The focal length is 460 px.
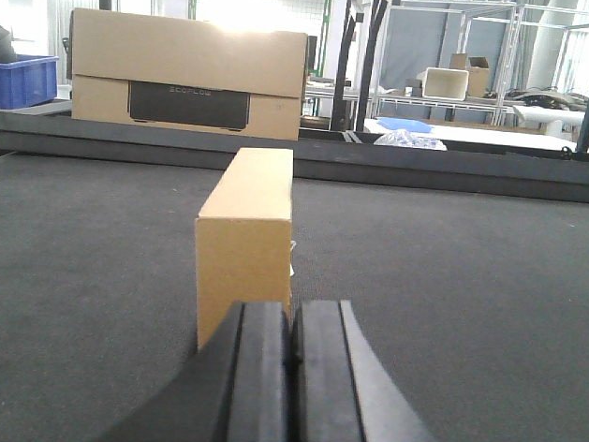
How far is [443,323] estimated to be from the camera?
47.6 centimetres

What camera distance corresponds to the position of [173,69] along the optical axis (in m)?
0.943

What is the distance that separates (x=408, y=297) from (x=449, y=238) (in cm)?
23.1

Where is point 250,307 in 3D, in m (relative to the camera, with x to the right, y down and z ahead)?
(-0.010, 0.020, 0.110)

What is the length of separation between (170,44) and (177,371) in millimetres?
756

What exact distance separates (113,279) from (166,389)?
0.437m

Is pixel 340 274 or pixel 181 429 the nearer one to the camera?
pixel 181 429

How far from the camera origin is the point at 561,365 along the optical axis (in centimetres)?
42.6

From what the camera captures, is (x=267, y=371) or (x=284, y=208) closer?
(x=267, y=371)

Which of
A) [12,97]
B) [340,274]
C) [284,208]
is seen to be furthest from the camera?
[12,97]

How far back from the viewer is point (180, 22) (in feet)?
3.013

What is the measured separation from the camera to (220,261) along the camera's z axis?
0.902 feet

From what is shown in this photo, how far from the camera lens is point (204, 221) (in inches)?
10.56

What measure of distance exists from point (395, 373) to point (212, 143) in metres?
0.681

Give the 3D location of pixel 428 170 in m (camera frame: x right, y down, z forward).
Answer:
(0.287, -0.108, 0.994)

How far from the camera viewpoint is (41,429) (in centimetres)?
29.7

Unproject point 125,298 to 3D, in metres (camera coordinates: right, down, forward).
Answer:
(-0.166, 0.076, 0.455)

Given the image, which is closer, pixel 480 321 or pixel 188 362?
pixel 188 362

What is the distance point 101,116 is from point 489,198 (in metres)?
0.833

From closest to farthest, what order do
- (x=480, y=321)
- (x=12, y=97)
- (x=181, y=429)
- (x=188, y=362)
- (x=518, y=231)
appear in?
(x=181, y=429)
(x=188, y=362)
(x=480, y=321)
(x=518, y=231)
(x=12, y=97)

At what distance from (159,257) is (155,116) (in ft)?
1.718

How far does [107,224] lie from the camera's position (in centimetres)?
63.2

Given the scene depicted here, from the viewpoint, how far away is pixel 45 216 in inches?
25.15
